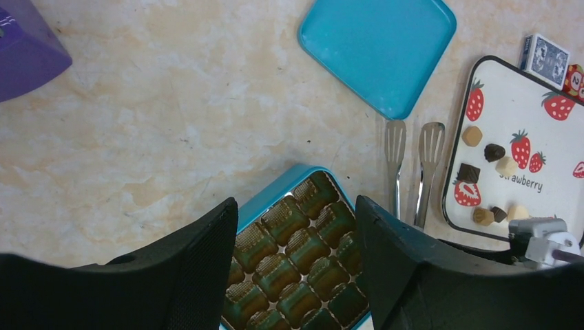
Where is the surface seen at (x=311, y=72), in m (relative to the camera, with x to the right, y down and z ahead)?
(0.018, -0.113, 0.363)

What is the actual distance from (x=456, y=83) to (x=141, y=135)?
431mm

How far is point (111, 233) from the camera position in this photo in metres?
0.300

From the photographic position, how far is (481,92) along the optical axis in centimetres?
45.3

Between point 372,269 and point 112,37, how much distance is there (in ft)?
1.053

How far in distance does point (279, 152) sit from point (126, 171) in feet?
0.539

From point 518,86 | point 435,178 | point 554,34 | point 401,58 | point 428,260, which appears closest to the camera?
point 428,260

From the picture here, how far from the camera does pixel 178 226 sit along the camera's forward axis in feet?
1.057

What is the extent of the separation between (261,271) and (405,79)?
31.1 cm

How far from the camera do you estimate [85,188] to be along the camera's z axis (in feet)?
0.952

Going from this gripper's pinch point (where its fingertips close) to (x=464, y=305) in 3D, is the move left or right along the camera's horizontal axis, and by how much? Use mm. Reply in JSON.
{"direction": "right", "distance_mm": 31}

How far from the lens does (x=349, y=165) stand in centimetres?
38.7

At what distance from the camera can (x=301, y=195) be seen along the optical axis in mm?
327

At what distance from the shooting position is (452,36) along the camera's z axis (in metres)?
0.421

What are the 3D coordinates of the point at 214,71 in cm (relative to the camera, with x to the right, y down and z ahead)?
(-9.0, -10.3, 32.5)

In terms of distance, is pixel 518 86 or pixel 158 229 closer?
pixel 158 229

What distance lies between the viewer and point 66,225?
0.941 feet

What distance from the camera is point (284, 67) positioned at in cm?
35.1

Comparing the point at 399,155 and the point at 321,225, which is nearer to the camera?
the point at 321,225

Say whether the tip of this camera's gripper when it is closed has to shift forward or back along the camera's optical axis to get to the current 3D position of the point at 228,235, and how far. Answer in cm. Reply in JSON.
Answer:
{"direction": "back", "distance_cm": 2.4}

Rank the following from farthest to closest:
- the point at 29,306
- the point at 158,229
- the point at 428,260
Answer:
1. the point at 158,229
2. the point at 428,260
3. the point at 29,306

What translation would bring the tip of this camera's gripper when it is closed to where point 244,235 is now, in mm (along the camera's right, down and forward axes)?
(-57, 56, 170)

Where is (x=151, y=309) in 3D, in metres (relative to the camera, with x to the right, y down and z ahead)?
(-0.030, 0.030, 0.061)

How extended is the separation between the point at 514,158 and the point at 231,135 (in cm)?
46.1

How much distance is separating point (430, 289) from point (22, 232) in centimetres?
35.7

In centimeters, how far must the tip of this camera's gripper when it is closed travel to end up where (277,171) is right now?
20.8
